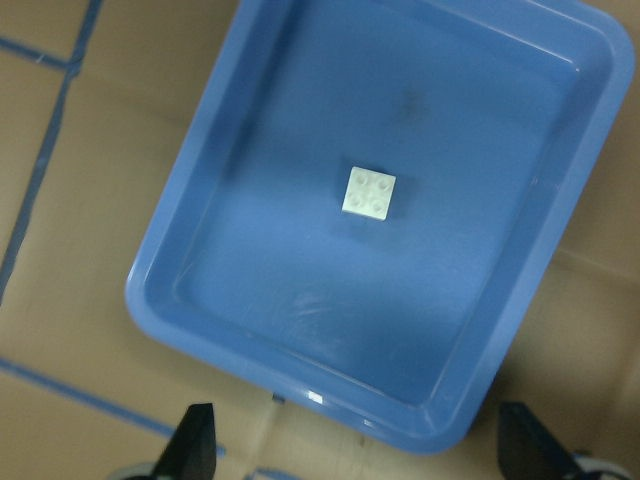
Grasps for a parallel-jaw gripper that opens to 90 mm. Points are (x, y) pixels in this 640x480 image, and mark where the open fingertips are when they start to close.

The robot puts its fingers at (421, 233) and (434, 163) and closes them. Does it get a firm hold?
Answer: No

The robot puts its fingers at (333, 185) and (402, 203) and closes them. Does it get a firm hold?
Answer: Yes

